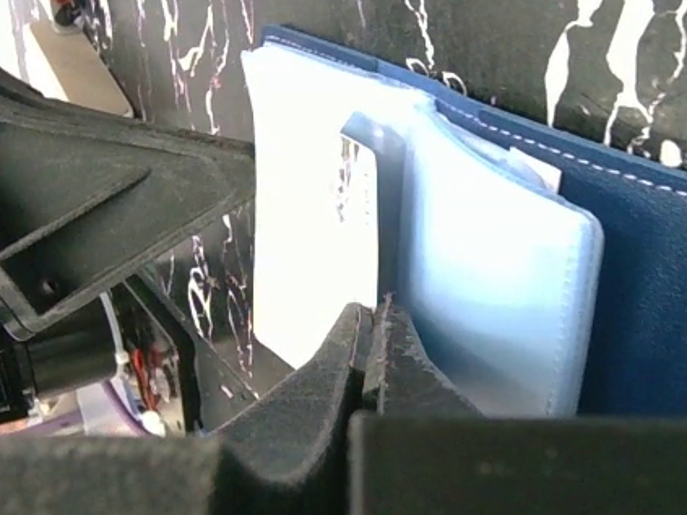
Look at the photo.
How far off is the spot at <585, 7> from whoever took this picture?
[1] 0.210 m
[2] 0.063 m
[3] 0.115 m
3
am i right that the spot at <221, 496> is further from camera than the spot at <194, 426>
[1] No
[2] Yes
1
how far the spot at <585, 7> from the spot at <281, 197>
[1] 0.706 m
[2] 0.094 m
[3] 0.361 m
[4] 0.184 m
2
